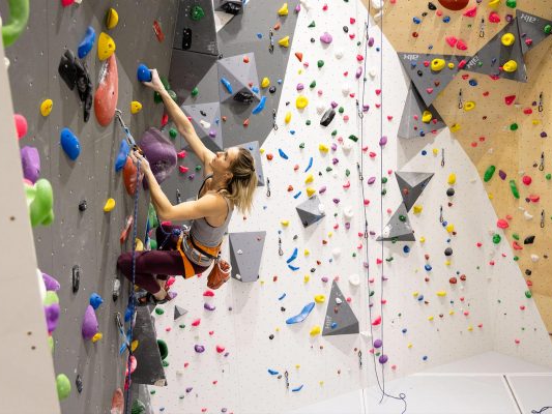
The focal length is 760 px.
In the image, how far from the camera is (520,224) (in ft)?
16.6

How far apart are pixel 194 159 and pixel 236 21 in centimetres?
79

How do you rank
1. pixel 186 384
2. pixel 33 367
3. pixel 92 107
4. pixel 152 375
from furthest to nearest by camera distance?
pixel 186 384
pixel 152 375
pixel 92 107
pixel 33 367

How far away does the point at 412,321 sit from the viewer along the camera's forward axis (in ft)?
16.6

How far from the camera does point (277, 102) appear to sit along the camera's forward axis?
4.34m

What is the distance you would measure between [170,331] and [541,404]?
2389 millimetres

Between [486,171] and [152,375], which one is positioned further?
[486,171]

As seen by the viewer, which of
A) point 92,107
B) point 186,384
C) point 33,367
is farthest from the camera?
point 186,384

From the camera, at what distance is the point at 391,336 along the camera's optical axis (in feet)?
16.4

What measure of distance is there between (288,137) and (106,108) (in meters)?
1.80

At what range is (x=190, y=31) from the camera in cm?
392

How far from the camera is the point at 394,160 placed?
4.80m

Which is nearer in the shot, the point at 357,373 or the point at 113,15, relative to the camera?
the point at 113,15

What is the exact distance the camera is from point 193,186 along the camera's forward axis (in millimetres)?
4130

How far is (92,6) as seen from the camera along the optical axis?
101 inches

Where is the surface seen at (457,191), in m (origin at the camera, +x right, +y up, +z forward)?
(1.20, 0.10, 5.04)

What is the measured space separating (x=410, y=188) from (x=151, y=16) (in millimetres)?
2193

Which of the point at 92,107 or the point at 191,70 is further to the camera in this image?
the point at 191,70

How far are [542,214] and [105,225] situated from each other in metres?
3.13

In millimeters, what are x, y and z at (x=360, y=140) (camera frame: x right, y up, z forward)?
(519, 408, 4654)

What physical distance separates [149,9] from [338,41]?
148 centimetres

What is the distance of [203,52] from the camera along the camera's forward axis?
13.2 ft

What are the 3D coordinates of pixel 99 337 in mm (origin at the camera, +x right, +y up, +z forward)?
(-657, -489, 2825)
